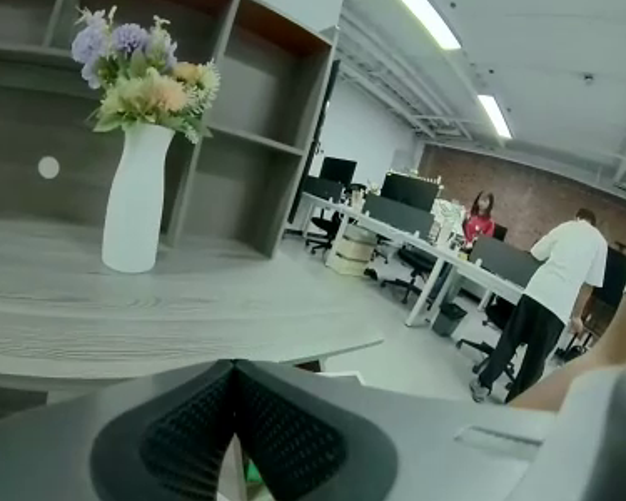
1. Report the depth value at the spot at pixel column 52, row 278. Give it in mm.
221 mm
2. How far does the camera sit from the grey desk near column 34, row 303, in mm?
172 mm
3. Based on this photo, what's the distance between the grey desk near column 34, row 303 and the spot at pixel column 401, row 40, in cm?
357.4 cm
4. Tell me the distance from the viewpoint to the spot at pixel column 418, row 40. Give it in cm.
232.9 cm
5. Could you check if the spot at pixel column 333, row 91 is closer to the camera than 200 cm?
no
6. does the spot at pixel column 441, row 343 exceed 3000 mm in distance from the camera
no
